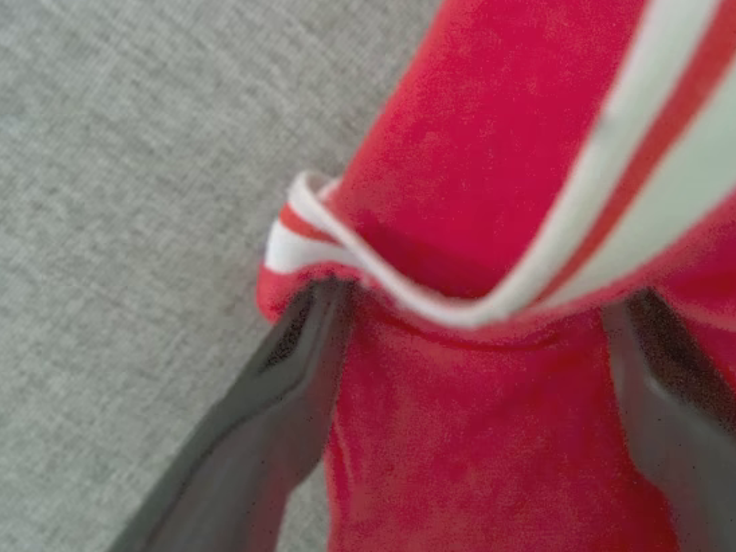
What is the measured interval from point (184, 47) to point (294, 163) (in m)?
0.019

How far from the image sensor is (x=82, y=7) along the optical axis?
0.083 meters

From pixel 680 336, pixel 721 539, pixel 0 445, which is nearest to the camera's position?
pixel 721 539

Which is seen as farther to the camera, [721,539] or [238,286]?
[238,286]

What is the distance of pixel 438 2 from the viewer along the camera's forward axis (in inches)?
3.16

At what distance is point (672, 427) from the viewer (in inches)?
2.90

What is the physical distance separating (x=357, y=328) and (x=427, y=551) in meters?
0.035

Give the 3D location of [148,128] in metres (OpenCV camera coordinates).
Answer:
(-0.027, -0.019, 0.087)

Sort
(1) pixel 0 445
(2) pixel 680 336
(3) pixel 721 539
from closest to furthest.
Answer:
(3) pixel 721 539 < (2) pixel 680 336 < (1) pixel 0 445

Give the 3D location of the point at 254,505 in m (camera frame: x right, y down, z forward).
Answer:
(-0.012, 0.025, 0.076)

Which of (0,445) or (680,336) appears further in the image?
(0,445)

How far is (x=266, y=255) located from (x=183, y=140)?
18mm

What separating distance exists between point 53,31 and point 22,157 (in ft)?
0.055

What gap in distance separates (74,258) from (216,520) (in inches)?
1.68

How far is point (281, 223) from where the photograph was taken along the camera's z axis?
0.296 feet

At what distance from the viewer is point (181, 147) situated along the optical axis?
88 millimetres

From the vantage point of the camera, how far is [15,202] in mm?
92

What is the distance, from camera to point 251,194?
89 mm

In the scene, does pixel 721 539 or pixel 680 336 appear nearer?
pixel 721 539

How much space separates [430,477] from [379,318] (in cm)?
2.6

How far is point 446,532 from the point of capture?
0.099 meters

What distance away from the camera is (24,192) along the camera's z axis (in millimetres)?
91

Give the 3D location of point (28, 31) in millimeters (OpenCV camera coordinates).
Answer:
(-41, -30, 84)
